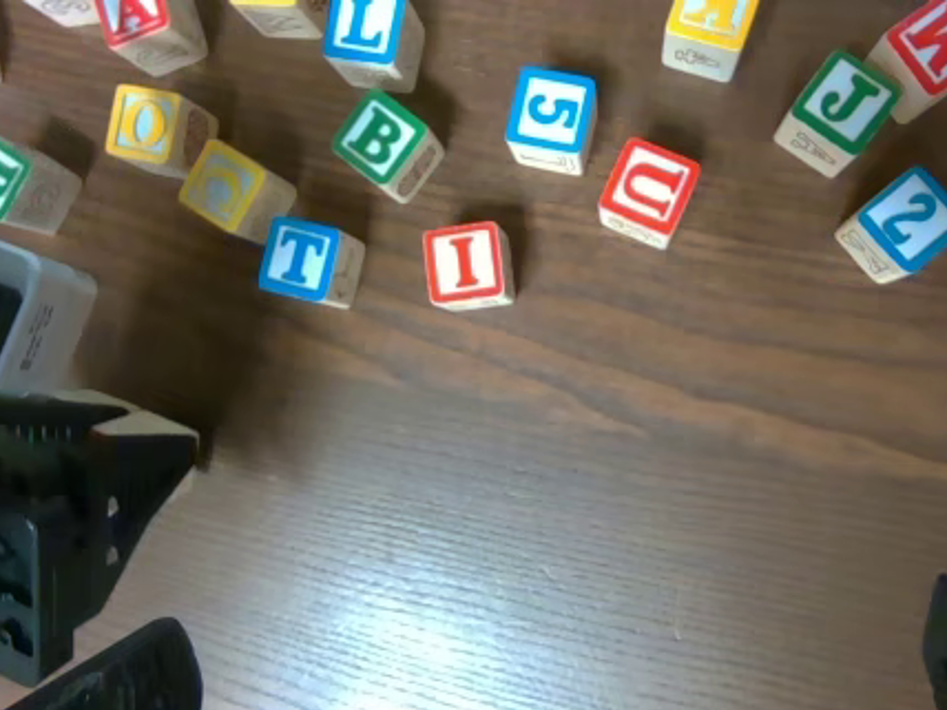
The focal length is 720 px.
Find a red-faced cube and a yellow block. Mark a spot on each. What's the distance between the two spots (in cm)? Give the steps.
Red-faced cube: at (653, 175), depth: about 27.0 cm
Yellow block: at (224, 180), depth: about 29.2 cm
Difference across the image: about 17.1 cm
Depth difference = 29.2 - 27.0 = 2.2 cm
Total distance = sqrt(difference across the image^2 + depth difference^2) = sqrt(17.1^2 + 2.2^2) = 17.2 cm
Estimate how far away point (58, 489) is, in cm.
22.1
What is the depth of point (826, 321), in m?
0.294
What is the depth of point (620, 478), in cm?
30.4
